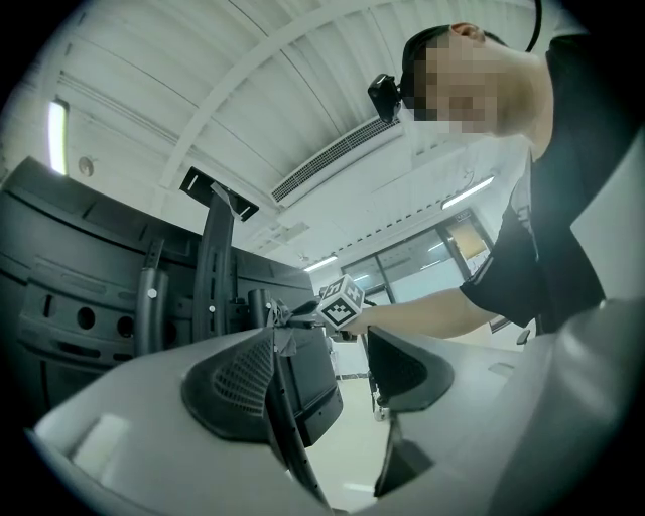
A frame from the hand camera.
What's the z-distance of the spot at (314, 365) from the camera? About 538mm
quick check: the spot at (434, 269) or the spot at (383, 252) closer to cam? The spot at (434, 269)
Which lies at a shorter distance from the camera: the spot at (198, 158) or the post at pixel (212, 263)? The post at pixel (212, 263)
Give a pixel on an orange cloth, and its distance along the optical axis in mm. Orange cloth not found
